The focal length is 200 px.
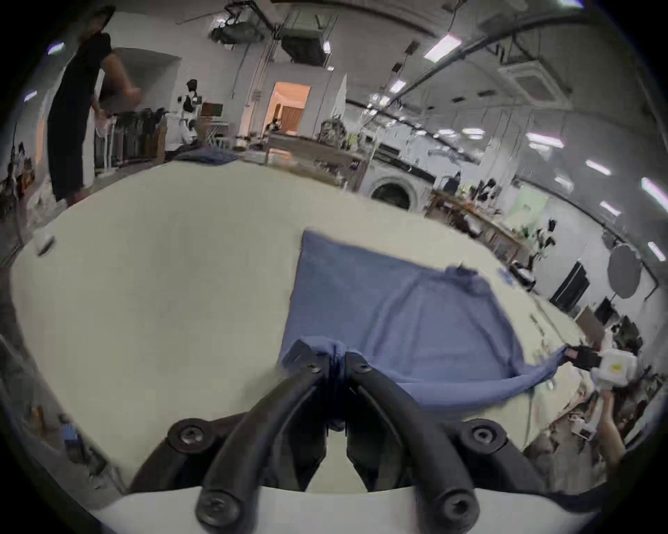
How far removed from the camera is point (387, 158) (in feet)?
4.500

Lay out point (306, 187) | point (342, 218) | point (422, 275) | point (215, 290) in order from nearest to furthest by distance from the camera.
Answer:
point (215, 290)
point (422, 275)
point (342, 218)
point (306, 187)

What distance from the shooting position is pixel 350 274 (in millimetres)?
400

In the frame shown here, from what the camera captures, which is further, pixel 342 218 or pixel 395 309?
pixel 342 218

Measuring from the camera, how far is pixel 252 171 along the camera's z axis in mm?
805

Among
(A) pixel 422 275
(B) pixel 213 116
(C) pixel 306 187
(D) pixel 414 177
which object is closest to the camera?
(A) pixel 422 275

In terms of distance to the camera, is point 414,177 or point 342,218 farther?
point 414,177

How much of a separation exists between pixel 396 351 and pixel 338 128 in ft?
5.877

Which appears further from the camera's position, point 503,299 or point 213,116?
point 213,116

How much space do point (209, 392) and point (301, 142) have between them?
165.2cm

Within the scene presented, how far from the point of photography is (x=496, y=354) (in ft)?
1.084

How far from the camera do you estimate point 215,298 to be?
256 mm

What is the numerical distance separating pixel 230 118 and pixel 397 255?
20.997 feet

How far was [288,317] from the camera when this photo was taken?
276 mm

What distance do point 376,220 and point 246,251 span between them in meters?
0.551

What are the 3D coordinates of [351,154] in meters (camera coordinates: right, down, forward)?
(0.139, -0.916, 1.440)

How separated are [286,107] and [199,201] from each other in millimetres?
6547

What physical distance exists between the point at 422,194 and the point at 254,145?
3.201m

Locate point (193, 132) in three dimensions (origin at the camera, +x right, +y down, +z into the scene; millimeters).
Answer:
(-2475, -2379, 2351)

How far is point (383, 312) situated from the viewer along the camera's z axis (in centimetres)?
34.6

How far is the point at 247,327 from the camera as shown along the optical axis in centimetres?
24.3

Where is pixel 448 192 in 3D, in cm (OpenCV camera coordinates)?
(134.2, -87.9, 197.3)

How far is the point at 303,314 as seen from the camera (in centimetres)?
28.8
